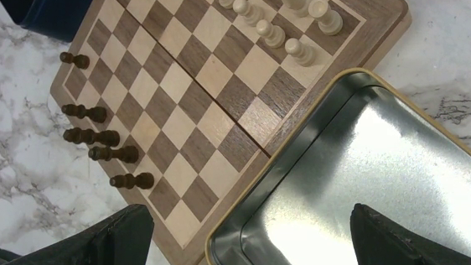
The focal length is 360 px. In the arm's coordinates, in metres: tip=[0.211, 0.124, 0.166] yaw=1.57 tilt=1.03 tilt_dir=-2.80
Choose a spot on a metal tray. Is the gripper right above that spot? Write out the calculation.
Metal tray: at (371, 155)
Where the gripper would land: (352, 200)
Gap right in the image ~ 0.017 m
Gap up in the image ~ 0.034 m
Image right, in the arm's axes = (cos(yaw), sin(yaw)) = (cos(1.57), sin(1.57)) = (0.001, 1.000)
Image up, in the arm's axes = (-sin(yaw), cos(yaw)) = (-1.000, 0.001)
Move = gap right * image right + gap up * image up = 0.017 * (0.001, 1.000) + 0.034 * (-1.000, 0.001) = (-0.034, 0.017) m
Goal = tip + move = (0.211, 0.124) + (-0.034, 0.017) = (0.177, 0.141) m
Distance to move = sqrt((-0.034)**2 + 0.017**2) = 0.038 m
Lined up (within 0.02 m)? 0.038 >= 0.02, so no
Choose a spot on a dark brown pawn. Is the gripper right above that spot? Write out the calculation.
Dark brown pawn: at (127, 180)
Where the gripper would land: (352, 200)
Gap right in the image ~ -0.188 m
Gap up in the image ~ 0.019 m
Image right, in the arm's axes = (cos(yaw), sin(yaw)) = (cos(1.57), sin(1.57)) = (0.001, 1.000)
Image up, in the arm's axes = (-sin(yaw), cos(yaw)) = (-1.000, 0.001)
Move = gap right * image right + gap up * image up = -0.188 * (0.001, 1.000) + 0.019 * (-1.000, 0.001) = (-0.019, -0.188) m
Goal = tip + move = (0.211, 0.124) + (-0.019, -0.188) = (0.192, -0.064) m
Distance to move = sqrt((-0.019)**2 + (-0.188)**2) = 0.189 m
Lined up (within 0.02 m)? 0.189 >= 0.02, so no
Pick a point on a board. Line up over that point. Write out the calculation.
Board: at (206, 94)
Where the gripper would land: (352, 200)
Gap right in the image ~ -0.118 m
Gap up in the image ~ 0.093 m
Image right, in the arm's axes = (cos(yaw), sin(yaw)) = (cos(1.57), sin(1.57)) = (0.001, 1.000)
Image up, in the arm's axes = (-sin(yaw), cos(yaw)) = (-1.000, 0.001)
Move = gap right * image right + gap up * image up = -0.118 * (0.001, 1.000) + 0.093 * (-1.000, 0.001) = (-0.093, -0.118) m
Goal = tip + move = (0.211, 0.124) + (-0.093, -0.118) = (0.118, 0.006) m
Distance to move = sqrt((-0.093)**2 + (-0.118)**2) = 0.150 m
Lined up already (within 0.02 m)? 0.150 >= 0.02, so no
